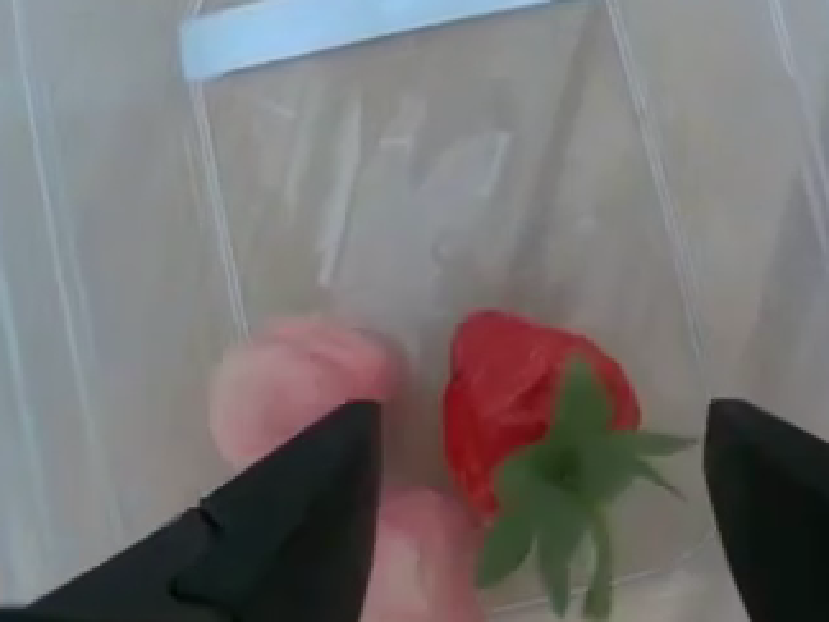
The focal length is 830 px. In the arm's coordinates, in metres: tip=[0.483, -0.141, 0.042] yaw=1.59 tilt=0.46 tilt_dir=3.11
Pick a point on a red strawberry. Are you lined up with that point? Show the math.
Red strawberry: pixel (525, 426)
Where the gripper would land: (535, 435)
Offset right in the image ~ -0.001 m
Offset up in the image ~ 0.002 m
Image right, in the arm's axes = (cos(yaw), sin(yaw)) = (cos(1.59), sin(1.59)) = (-0.019, 1.000)
Image up, in the arm's axes = (-sin(yaw), cos(yaw)) = (-1.000, -0.019)
Move = offset right * image right + offset up * image up = -0.001 * (-0.019, 1.000) + 0.002 * (-1.000, -0.019) = (-0.002, -0.001) m
New position = tip + move = (0.483, -0.141) + (-0.002, -0.001) = (0.481, -0.142) m
Length of the move = sqrt((-0.002)**2 + (-0.001)**2) = 0.002 m
Lined up (within 0.02 m)? 0.002 < 0.02, so yes
